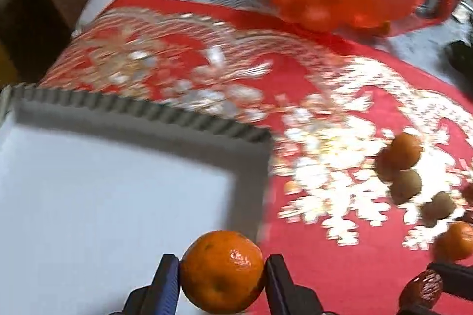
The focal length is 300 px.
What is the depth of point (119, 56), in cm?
26.3
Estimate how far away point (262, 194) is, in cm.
18.2
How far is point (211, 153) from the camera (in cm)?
21.4
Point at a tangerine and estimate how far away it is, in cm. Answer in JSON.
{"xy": [221, 269], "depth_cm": 10.5}
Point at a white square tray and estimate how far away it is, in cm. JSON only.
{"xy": [82, 188], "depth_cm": 19.9}
